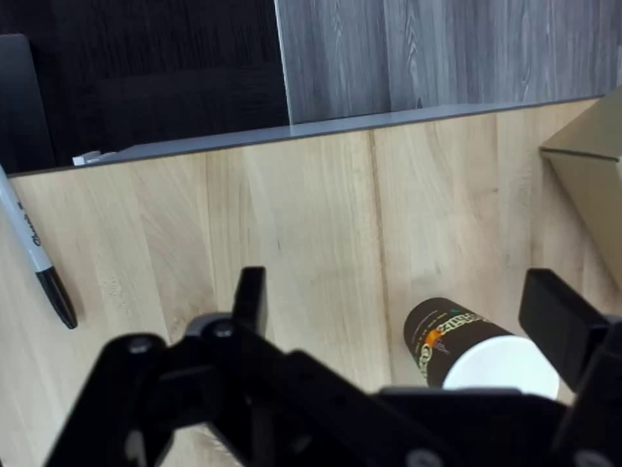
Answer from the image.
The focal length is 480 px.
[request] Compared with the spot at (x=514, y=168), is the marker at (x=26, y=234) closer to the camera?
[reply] Yes.
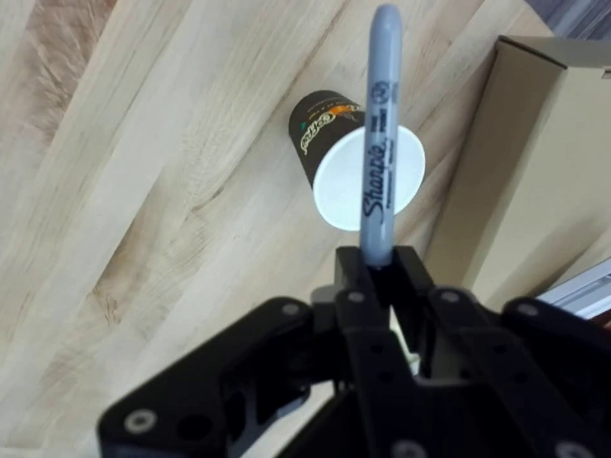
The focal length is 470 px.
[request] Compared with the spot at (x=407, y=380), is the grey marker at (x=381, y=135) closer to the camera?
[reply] No.
